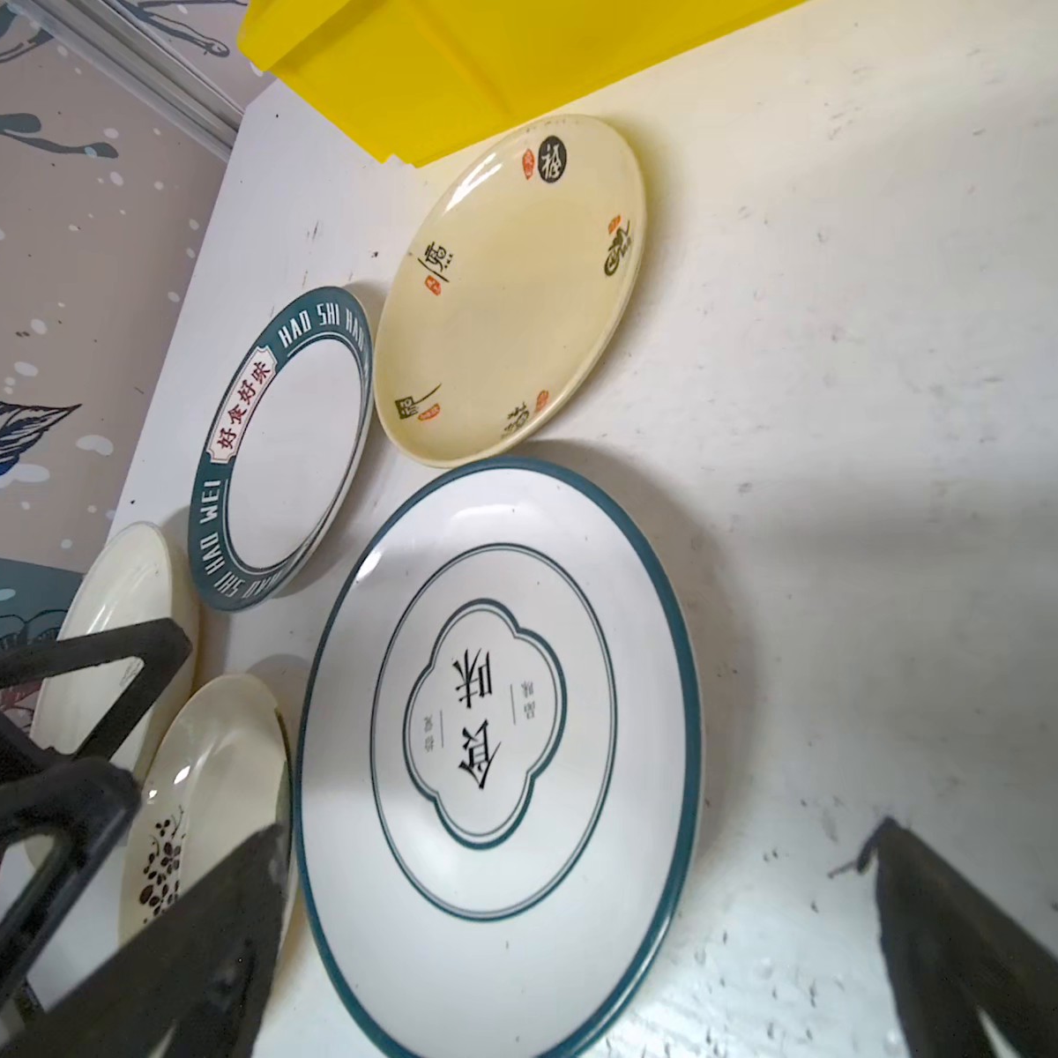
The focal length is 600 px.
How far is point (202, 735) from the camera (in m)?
0.307
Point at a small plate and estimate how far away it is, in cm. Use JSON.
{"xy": [517, 273], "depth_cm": 27.0}
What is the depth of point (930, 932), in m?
0.078
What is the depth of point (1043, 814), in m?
0.123
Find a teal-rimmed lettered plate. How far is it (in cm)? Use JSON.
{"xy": [287, 435], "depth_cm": 35.3}
